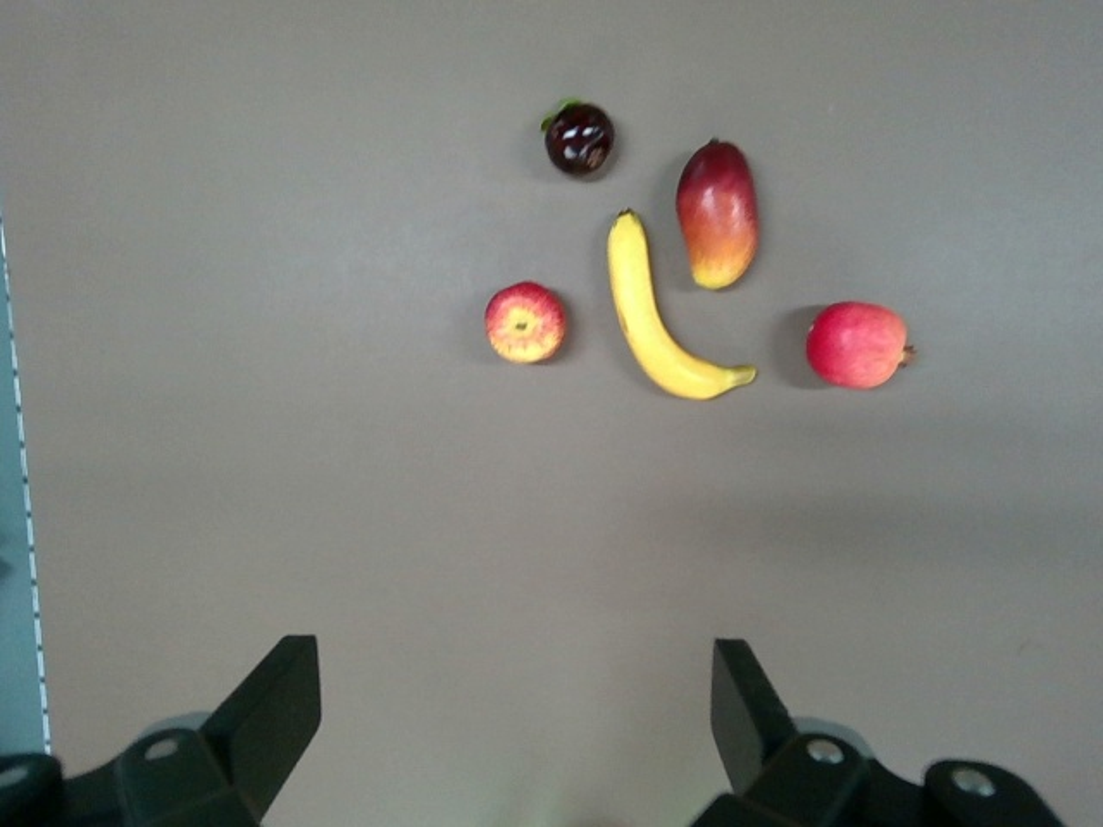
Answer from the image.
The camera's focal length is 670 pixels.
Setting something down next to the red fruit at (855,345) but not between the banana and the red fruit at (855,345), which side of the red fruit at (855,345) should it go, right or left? Right
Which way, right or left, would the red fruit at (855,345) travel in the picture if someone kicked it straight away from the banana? Right
